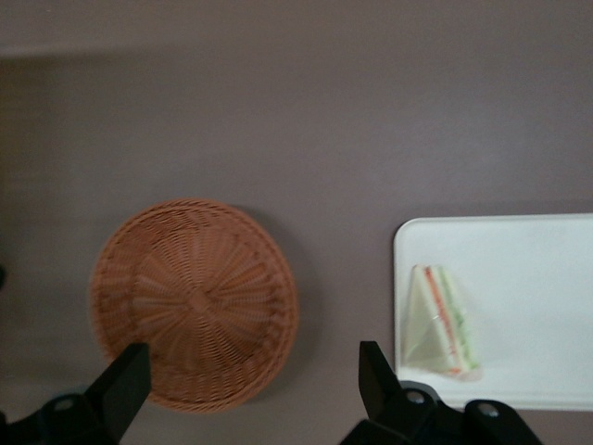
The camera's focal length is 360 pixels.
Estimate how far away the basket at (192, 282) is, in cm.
49.0
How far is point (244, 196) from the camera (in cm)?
52.8
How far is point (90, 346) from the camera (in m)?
0.56
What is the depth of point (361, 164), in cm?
51.1
